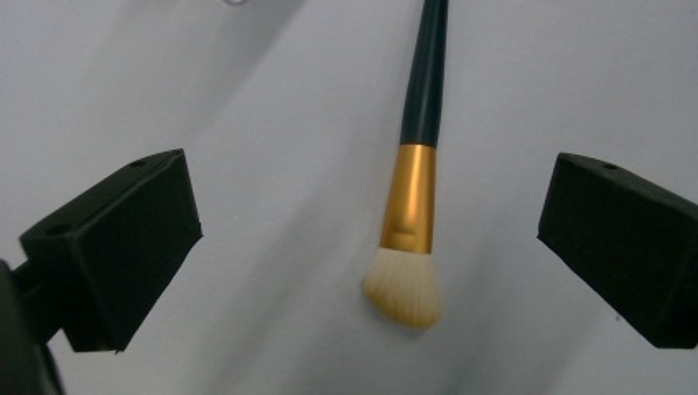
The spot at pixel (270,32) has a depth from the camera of 6.7 inches.
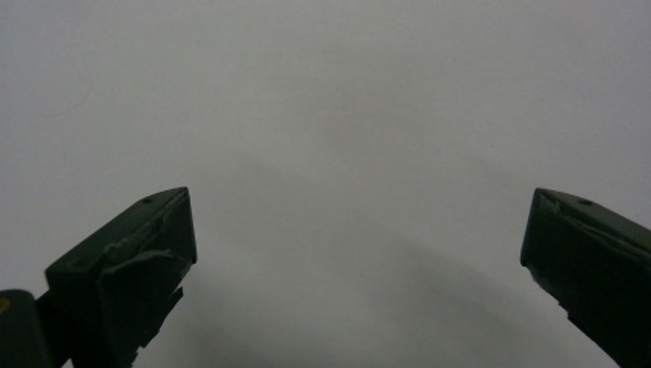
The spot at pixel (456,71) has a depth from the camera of 6.4 inches.
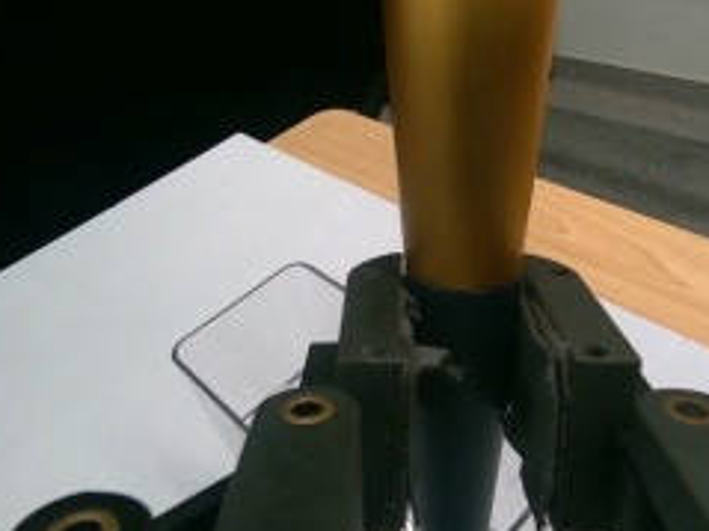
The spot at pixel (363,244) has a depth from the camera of 16.6 inches.
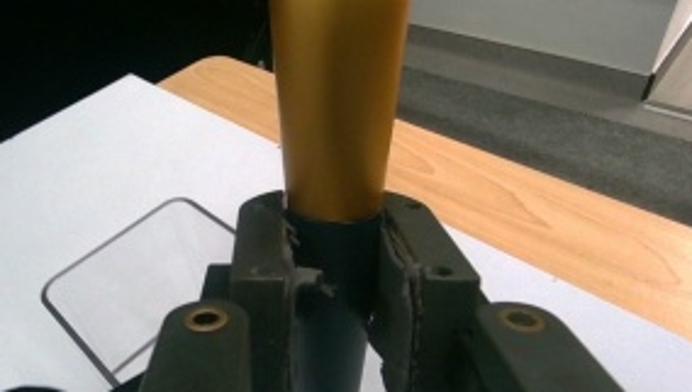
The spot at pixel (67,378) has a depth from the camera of 9.6 inches.
